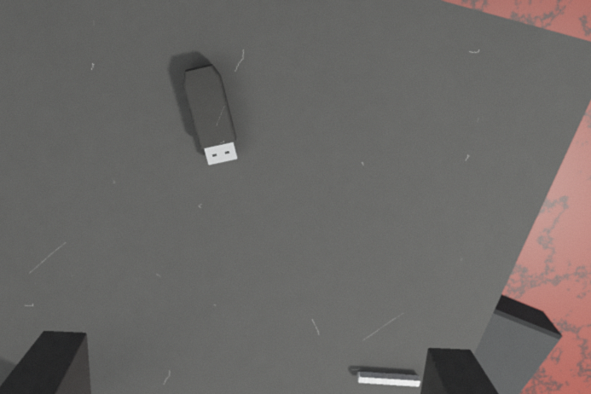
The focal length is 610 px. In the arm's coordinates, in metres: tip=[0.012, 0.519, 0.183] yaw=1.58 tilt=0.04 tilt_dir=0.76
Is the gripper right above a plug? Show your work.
Plug: pixel (210, 112)
Going straight down, the gripper lands at: (257, 124)
Offset right in the image ≈ -0.022 m
Offset up in the image ≈ 0.006 m
Image right, in the arm's axes = (cos(yaw), sin(yaw)) = (cos(1.58), sin(1.58)) = (-0.009, 1.000)
Image up, in the arm's axes = (-sin(yaw), cos(yaw)) = (-1.000, -0.009)
Move = offset right * image right + offset up * image up = -0.022 * (-0.009, 1.000) + 0.006 * (-1.000, -0.009) = (-0.006, -0.022) m
New position = tip + move = (0.012, 0.519) + (-0.006, -0.022) = (0.006, 0.497) m
Distance to move = sqrt((-0.006)^2 + (-0.022)^2) = 0.023 m
Lined up (within 0.02 m)? 0.023 >= 0.02, so no
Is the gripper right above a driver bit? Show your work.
Driver bit: pixel (388, 378)
Going straight down, the gripper lands at: (257, 124)
Offset right in the image ≈ 0.081 m
Offset up in the image ≈ -0.144 m
Image right, in the arm's axes = (cos(yaw), sin(yaw)) = (cos(1.58), sin(1.58)) = (-0.009, 1.000)
Image up, in the arm's axes = (-sin(yaw), cos(yaw)) = (-1.000, -0.009)
Move = offset right * image right + offset up * image up = 0.081 * (-0.009, 1.000) + (-0.144) * (-1.000, -0.009) = (0.143, 0.082) m
New position = tip + move = (0.012, 0.519) + (0.143, 0.082) = (0.155, 0.601) m
Distance to move = sqrt(0.143^2 + 0.082^2) = 0.165 m
Lined up (within 0.02 m)? 0.165 >= 0.02, so no
